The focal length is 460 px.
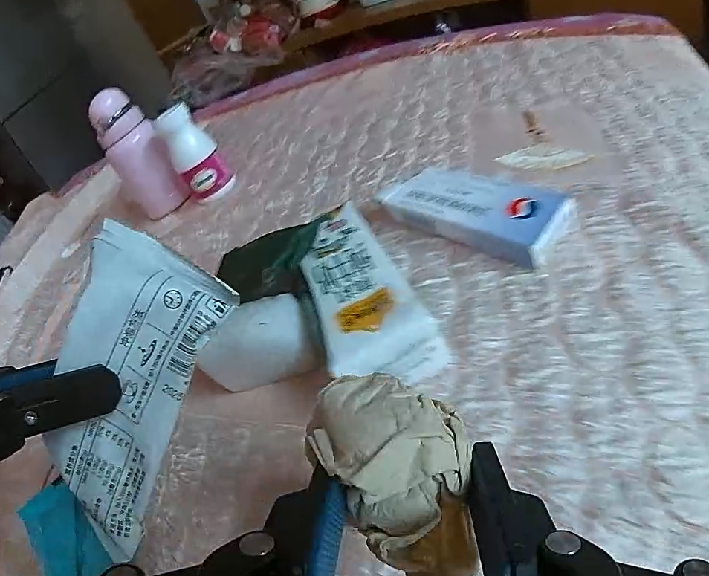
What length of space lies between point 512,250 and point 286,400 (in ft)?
0.462

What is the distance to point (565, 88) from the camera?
36.5 cm

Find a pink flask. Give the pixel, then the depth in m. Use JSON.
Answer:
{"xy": [131, 152], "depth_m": 0.440}

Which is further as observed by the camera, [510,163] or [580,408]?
[510,163]

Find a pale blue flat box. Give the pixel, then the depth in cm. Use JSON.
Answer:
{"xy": [477, 215], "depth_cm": 24.5}

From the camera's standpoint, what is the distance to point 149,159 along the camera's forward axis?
452 millimetres

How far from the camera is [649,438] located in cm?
14.3

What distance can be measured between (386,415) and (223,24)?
67.65 inches

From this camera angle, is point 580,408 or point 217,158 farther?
point 217,158

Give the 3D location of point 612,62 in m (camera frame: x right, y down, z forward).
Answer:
(0.258, -0.244, 0.380)

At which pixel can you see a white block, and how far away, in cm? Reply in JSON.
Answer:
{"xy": [258, 345], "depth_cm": 21.9}

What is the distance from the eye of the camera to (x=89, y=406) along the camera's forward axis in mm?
132

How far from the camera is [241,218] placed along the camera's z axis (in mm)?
398

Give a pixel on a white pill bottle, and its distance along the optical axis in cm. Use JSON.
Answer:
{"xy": [195, 156], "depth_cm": 42.6}

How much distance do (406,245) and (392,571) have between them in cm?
18.8

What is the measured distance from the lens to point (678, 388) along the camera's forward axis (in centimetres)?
15.1

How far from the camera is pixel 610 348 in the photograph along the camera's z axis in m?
0.178

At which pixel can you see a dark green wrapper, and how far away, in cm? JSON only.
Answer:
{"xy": [265, 264], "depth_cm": 22.8}

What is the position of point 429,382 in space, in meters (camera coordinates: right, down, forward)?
(0.034, 0.043, 0.204)

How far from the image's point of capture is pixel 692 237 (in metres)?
0.199

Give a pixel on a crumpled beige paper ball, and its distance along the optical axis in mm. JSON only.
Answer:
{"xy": [395, 461], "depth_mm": 92}

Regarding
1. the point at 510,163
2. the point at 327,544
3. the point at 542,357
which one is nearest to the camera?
the point at 327,544

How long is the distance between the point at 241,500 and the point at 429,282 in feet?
0.495
